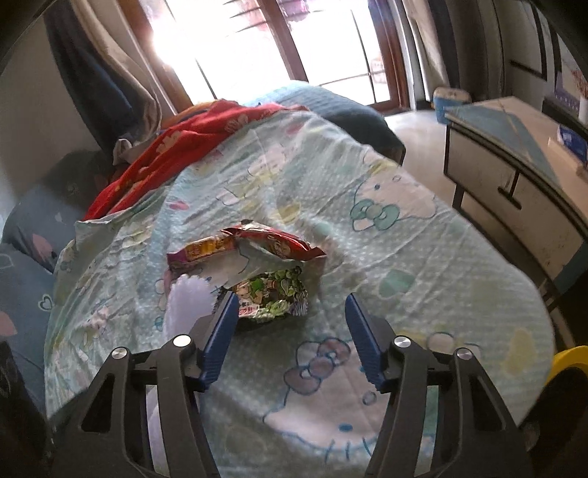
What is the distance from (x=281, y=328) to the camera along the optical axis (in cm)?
15.3

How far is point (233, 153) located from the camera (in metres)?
0.365

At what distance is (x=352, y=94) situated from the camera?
4.900ft

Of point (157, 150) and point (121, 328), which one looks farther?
point (157, 150)

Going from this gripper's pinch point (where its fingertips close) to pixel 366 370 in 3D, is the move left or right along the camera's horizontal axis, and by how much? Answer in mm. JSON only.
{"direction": "right", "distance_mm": 29}

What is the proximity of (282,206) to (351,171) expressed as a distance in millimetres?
87

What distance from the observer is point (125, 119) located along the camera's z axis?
0.819 metres

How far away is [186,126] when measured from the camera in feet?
1.613

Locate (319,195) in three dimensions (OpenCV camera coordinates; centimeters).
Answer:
(2.8, -4.7, 22.9)

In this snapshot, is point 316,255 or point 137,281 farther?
point 137,281

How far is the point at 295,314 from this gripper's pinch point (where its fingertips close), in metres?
0.020

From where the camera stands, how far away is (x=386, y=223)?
0.591 ft

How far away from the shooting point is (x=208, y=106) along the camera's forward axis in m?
1.032

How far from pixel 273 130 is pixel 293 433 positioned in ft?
1.320

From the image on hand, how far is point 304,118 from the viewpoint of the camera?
0.356 metres

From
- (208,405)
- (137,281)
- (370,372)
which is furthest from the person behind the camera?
(137,281)

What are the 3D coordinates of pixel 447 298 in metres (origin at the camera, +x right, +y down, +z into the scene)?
(0.104, 0.039, 0.123)

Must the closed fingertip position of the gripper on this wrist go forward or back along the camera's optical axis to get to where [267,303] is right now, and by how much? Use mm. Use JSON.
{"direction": "forward", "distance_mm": 26}

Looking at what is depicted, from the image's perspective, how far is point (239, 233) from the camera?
204 mm

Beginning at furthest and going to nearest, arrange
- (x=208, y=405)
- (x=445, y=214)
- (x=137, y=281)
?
(x=137, y=281) → (x=445, y=214) → (x=208, y=405)

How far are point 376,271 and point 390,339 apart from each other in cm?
8.4

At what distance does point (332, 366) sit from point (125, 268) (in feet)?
1.041

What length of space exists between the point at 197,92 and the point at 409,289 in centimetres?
168.1

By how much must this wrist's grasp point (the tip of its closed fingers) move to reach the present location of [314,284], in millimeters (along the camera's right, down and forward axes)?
(15, -4, 38)

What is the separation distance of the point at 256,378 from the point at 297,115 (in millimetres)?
405

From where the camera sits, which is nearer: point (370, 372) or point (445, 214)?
point (370, 372)

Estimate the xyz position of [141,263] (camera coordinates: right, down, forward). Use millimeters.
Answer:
(-207, 30, 259)
